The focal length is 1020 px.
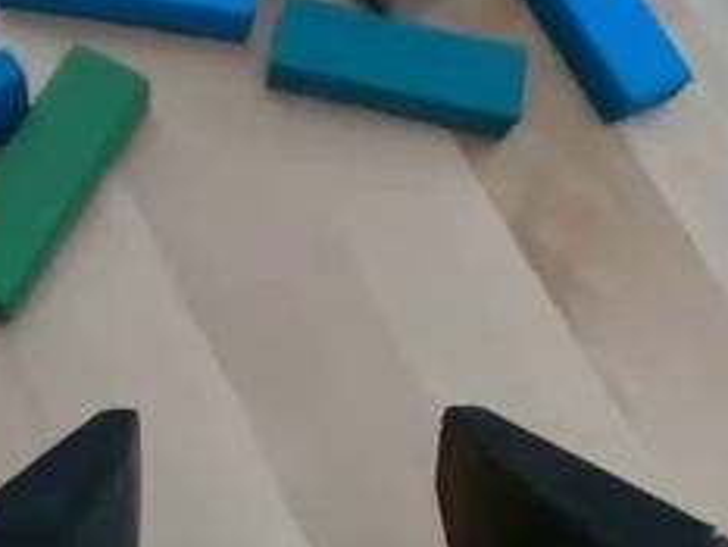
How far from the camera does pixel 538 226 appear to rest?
0.301 metres

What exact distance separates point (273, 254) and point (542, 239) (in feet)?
0.255

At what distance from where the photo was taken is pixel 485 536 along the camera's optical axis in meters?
0.102

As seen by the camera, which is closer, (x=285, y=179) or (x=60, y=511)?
(x=60, y=511)

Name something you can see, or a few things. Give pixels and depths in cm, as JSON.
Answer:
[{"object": "green bar", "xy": [42, 179], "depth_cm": 25.7}]

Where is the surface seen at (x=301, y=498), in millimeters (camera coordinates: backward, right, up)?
(-259, -17, -58)

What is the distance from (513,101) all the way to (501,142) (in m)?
0.013

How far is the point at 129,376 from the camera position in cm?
25.9

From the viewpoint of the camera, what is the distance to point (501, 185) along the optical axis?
30.3cm

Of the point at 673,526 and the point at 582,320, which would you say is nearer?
the point at 673,526

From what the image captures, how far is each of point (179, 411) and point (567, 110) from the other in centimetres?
14.8

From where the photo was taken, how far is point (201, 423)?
0.852ft

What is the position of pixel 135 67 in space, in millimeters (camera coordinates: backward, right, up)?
(-289, -67, 60)

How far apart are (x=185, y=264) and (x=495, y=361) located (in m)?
0.088

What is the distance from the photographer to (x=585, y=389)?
288 mm

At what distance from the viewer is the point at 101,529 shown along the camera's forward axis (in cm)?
7.8

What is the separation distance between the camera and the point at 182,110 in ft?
0.945
